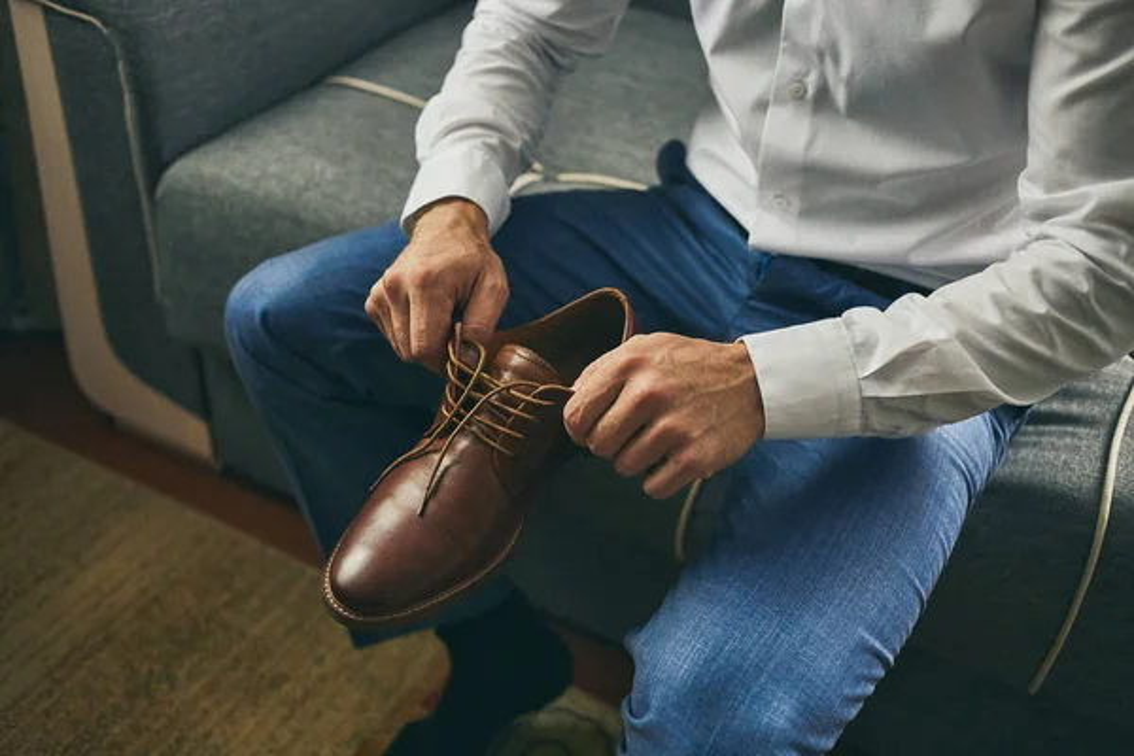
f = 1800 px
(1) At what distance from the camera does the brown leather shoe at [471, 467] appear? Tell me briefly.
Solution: The brown leather shoe at [471, 467] appears at a camera distance of 108.8 centimeters.
